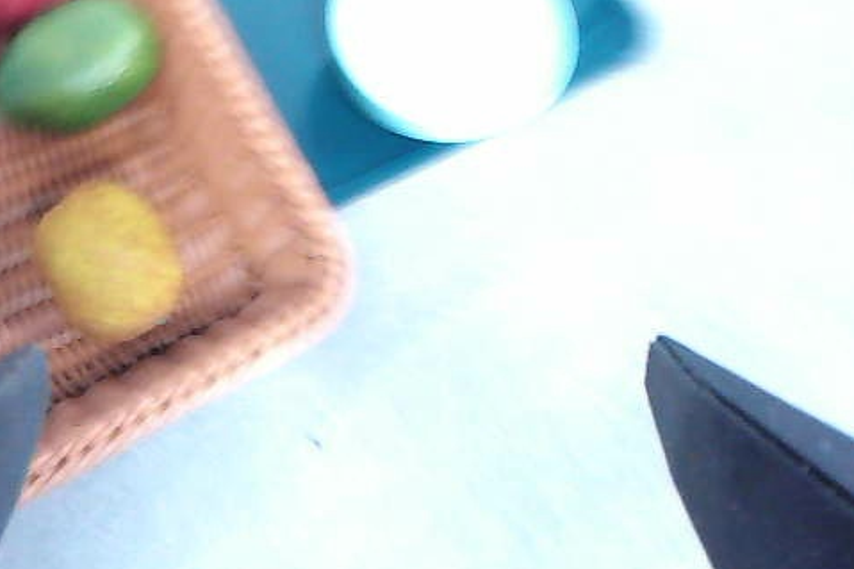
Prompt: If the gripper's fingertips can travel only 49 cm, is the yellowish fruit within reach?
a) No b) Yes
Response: b) Yes

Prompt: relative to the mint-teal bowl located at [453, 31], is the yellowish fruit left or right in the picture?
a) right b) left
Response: b) left

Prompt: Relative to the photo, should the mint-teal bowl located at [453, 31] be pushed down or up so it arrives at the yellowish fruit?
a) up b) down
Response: b) down

